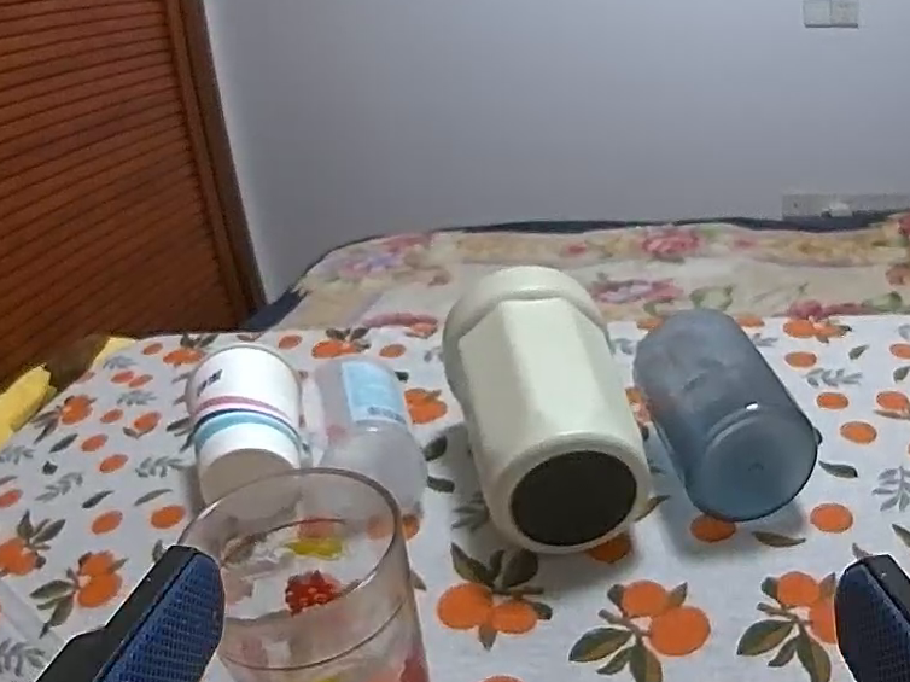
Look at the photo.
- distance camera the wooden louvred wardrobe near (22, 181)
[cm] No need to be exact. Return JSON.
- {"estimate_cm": 88}
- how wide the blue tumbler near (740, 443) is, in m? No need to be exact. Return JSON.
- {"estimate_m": 0.06}
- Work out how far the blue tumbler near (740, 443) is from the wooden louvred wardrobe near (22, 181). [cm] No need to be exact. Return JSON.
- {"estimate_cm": 104}
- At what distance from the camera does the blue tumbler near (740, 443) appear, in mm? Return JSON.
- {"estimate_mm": 306}
